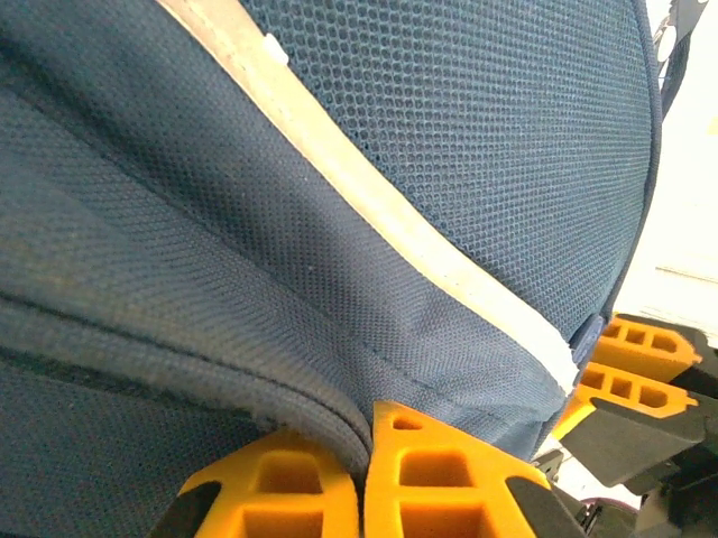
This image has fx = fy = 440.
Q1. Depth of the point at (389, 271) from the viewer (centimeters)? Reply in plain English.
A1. Relative to the camera, the point at (389, 271) sits at a depth of 9.1 cm.

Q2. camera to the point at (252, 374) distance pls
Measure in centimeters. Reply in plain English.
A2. The point at (252, 374) has a depth from the camera of 6.2 cm.

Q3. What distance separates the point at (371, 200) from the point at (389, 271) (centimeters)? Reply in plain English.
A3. From the point at (371, 200) to the point at (389, 271) it is 1.6 cm.

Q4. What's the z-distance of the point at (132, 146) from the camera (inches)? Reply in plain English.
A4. From the viewpoint of this photo, the point at (132, 146) is 2.6 in away.

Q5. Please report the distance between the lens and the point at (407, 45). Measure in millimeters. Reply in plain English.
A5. Along the camera's viewing axis, the point at (407, 45) is 76 mm out.

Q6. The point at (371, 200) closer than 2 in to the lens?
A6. no

